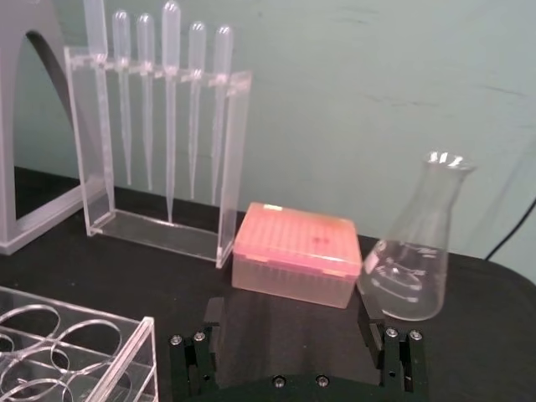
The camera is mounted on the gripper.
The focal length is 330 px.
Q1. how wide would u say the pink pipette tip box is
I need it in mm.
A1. 117 millimeters

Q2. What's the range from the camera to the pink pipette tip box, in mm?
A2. 302 millimeters

